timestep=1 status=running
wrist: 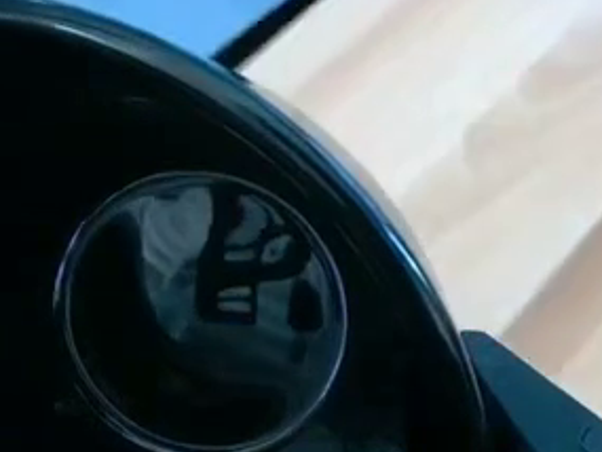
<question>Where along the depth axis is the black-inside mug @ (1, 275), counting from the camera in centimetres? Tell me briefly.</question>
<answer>Somewhere near 15.1 cm.</answer>
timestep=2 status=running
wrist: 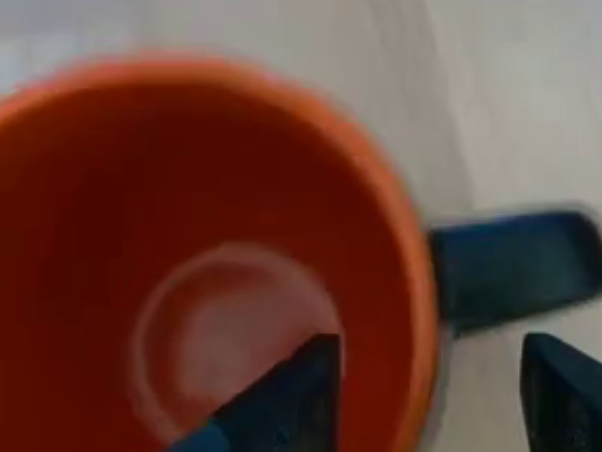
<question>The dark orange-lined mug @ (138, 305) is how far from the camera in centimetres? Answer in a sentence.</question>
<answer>I'd estimate 18.0 cm.</answer>
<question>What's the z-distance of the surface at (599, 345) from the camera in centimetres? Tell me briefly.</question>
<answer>Estimated at 19.8 cm.</answer>
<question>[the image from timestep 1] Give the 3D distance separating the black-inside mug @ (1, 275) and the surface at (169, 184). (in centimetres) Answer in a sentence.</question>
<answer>They're about 4.1 cm apart.</answer>
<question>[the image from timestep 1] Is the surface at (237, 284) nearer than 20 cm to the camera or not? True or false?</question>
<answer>True.</answer>
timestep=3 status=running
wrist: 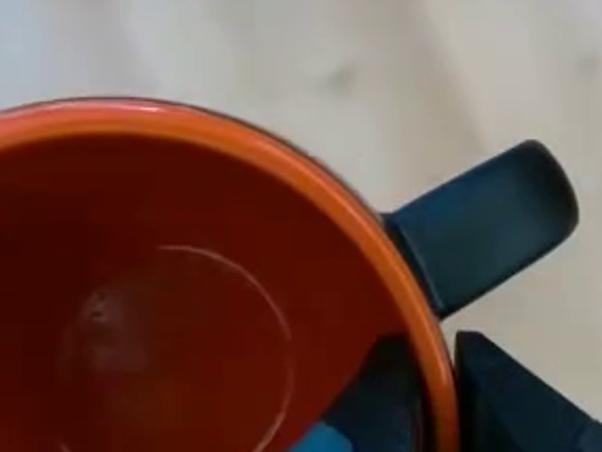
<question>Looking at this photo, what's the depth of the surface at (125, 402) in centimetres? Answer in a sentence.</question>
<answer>It's roughly 14.3 cm from the lens.</answer>
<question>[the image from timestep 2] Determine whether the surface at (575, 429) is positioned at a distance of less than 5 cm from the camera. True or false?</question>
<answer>False.</answer>
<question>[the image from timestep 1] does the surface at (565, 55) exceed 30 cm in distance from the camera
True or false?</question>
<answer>True.</answer>
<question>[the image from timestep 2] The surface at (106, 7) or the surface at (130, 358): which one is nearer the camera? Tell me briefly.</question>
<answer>Looks like the surface at (130, 358).</answer>
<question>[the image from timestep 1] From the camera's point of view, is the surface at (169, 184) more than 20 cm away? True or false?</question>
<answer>False.</answer>
